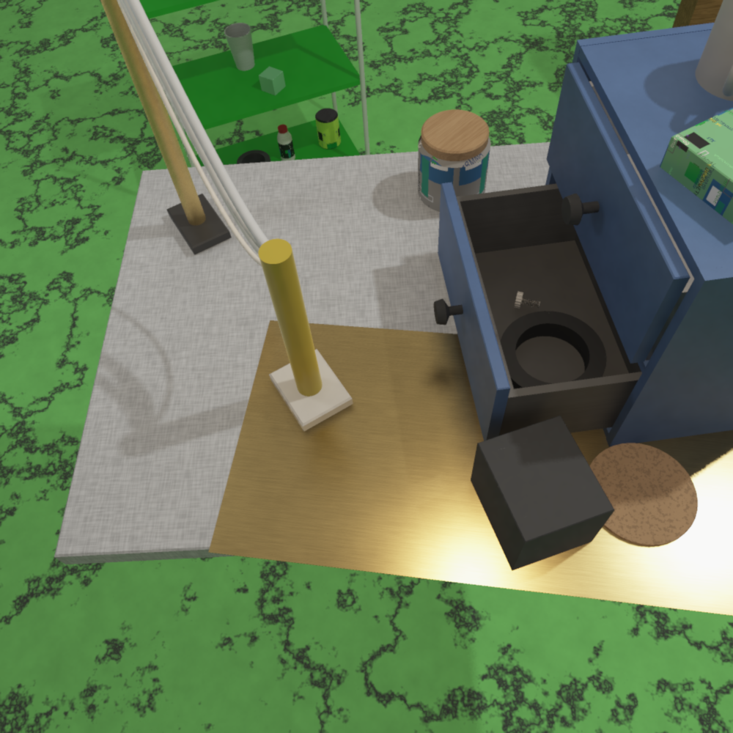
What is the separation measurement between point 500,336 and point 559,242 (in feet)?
0.534

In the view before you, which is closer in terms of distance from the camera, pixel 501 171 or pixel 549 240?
pixel 549 240

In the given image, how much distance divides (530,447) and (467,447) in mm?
105

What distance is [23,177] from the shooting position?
221.1 cm

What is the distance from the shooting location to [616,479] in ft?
2.089

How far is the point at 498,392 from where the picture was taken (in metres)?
0.568

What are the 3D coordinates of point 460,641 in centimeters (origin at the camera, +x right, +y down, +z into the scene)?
(19.3, 56.4, 133.6)

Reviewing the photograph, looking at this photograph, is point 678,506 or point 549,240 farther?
point 549,240

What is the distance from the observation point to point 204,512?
64.9 centimetres

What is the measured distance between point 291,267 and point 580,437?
0.348 m

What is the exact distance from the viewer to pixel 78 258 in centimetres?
198.9

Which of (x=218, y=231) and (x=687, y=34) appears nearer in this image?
(x=687, y=34)

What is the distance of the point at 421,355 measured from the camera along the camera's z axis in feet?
2.405

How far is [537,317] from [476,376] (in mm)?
115

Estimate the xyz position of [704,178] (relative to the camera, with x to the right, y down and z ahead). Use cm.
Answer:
(24.5, -13.6, 47.2)

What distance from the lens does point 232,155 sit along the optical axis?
2183 millimetres

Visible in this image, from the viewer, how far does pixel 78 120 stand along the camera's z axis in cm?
236.3

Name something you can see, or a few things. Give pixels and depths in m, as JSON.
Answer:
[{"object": "box", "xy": [539, 492], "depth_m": 0.550}]
